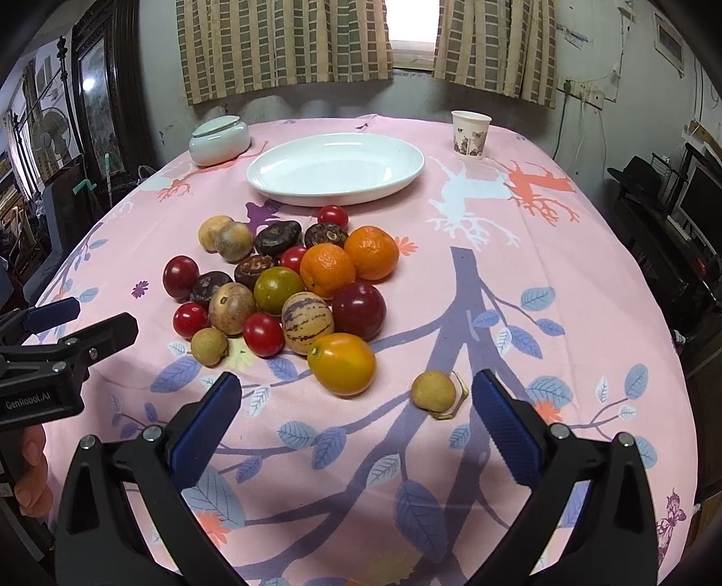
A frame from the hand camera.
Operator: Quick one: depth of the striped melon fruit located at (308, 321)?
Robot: 172 millimetres.
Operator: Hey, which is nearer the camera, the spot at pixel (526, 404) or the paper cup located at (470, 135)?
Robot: The spot at pixel (526, 404).
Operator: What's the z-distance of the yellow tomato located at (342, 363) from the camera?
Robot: 155 millimetres.
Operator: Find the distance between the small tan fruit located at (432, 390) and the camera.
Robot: 153 millimetres.
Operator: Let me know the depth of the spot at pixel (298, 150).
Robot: 430 millimetres.
